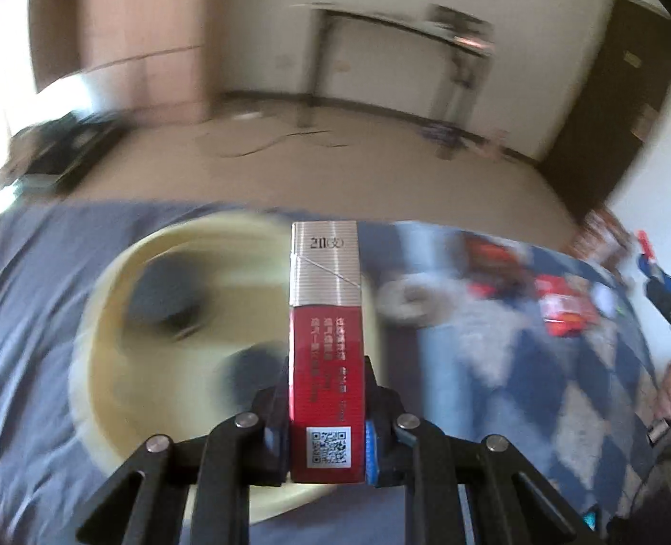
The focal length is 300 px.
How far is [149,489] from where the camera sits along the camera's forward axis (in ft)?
0.148

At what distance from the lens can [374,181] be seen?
1235 mm

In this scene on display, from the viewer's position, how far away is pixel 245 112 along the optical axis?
1517 mm

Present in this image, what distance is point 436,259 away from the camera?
33.5 centimetres

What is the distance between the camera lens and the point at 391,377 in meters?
0.247

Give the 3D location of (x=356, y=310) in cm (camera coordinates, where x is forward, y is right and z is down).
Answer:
(10.0, 0.7, 1.3)

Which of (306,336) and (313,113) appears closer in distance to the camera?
(306,336)

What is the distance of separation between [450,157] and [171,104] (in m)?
1.700

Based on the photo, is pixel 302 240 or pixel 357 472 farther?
pixel 302 240

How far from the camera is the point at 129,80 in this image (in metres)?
1.088

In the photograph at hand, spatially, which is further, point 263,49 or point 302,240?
point 263,49

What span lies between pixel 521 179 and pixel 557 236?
1.806 ft

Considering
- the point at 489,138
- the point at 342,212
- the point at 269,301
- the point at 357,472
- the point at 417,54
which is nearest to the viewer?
the point at 357,472

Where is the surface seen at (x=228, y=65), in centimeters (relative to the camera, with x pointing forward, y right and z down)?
(135.3, -62.1, -125.7)

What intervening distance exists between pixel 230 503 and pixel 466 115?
7.355ft

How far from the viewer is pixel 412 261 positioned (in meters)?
0.328

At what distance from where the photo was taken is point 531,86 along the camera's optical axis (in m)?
1.471

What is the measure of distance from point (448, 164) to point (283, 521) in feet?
5.732

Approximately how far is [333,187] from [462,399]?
102.0cm

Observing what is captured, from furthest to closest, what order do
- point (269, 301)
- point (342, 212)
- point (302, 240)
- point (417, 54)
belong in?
point (417, 54) → point (342, 212) → point (269, 301) → point (302, 240)

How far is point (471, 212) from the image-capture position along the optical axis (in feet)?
4.163

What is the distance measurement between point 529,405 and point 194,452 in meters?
0.323

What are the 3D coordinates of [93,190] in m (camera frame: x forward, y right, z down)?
(0.921, -1.045, -0.382)
